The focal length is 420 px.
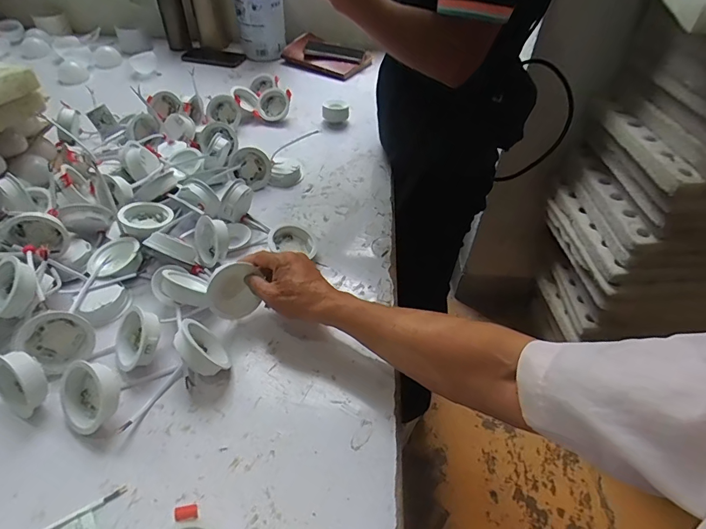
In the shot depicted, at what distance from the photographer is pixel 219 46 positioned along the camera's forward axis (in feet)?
4.003

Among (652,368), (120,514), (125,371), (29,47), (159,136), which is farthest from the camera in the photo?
(29,47)

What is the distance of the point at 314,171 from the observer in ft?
2.576

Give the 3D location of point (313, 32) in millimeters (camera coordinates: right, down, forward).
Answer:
(-107, -638, 1152)

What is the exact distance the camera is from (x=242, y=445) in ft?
1.421

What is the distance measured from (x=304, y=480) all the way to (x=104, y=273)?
386mm

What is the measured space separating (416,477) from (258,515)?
0.836 metres

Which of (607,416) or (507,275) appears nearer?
(607,416)

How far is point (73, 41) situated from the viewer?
44.02 inches

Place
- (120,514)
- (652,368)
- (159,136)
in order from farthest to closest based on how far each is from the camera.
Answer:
(159,136) > (120,514) > (652,368)

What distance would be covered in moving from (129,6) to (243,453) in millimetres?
1348

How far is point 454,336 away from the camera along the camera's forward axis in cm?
40.3

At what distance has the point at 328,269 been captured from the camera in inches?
24.12

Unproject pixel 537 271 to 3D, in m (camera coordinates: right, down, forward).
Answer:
(0.569, 0.022, 1.293)

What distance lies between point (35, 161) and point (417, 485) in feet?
3.650

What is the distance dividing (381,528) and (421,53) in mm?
572

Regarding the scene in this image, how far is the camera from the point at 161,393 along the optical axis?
47.1 cm

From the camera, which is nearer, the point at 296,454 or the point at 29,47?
the point at 296,454

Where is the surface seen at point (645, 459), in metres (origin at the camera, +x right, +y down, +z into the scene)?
(0.183, 0.122, 0.262)

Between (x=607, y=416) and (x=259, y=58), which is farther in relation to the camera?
(x=259, y=58)

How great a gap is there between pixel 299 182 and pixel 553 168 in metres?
0.674

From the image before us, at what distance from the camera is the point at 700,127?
29.14 inches

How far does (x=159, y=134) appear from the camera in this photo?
2.639 ft
